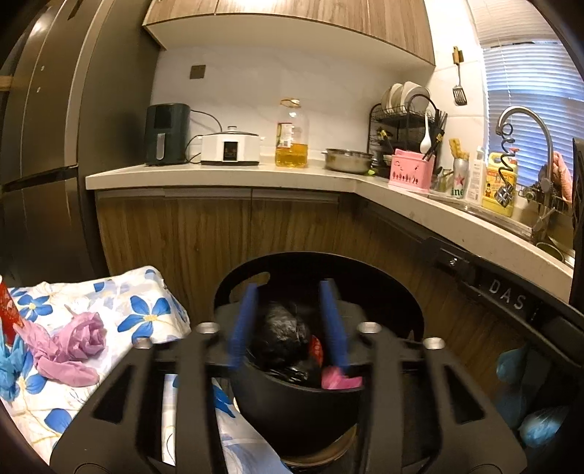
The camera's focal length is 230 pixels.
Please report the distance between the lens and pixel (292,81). 105.8cm
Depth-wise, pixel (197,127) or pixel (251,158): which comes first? Pixel (251,158)
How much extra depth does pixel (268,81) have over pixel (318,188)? 33.8cm
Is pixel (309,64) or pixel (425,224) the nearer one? Pixel (425,224)
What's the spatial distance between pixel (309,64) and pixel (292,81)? 16.4cm
